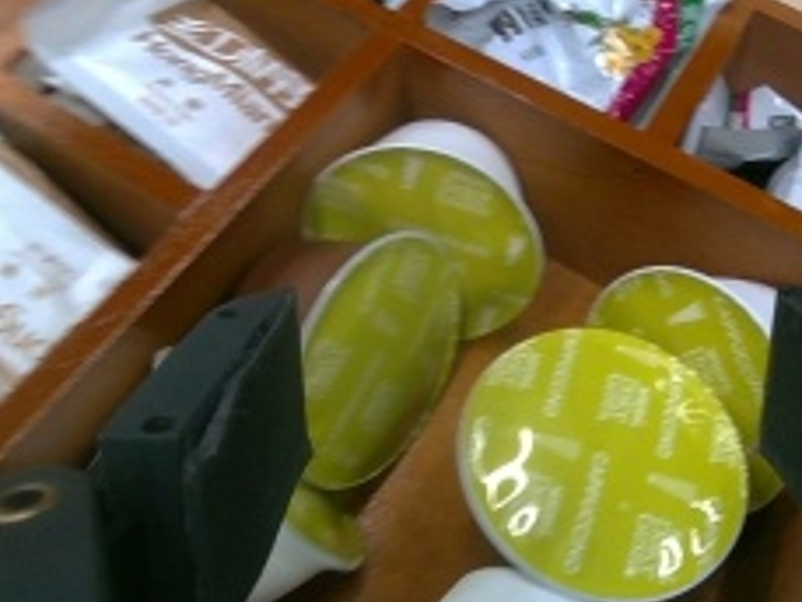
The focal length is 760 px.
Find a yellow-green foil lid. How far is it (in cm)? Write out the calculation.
Pixel: (600, 442)
Opposite edges: (460, 467), (744, 467)
Span in the image = 744 - 460 = 284 px
True span ≈ 5.3 cm
Depth = focal length · true span / span in the image = 760 · 5.3 / 284 = 14.2 cm
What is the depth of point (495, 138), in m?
0.18
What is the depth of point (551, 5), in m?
0.20
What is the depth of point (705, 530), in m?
0.13
